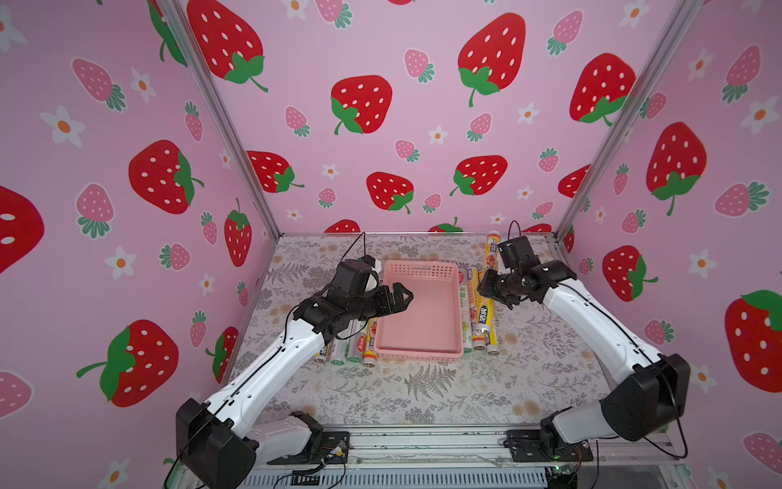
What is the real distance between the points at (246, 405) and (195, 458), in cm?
10.4
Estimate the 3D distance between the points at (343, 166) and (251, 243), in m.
0.438
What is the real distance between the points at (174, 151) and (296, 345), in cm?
60.5
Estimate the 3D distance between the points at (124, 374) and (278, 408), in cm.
35.8
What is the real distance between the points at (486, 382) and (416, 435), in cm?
24.5
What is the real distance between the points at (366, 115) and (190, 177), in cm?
51.4
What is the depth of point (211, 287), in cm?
85.7
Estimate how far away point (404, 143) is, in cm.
97.8
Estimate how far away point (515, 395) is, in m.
0.838
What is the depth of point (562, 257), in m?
1.209
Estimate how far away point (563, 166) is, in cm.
104.7
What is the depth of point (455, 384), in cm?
85.9
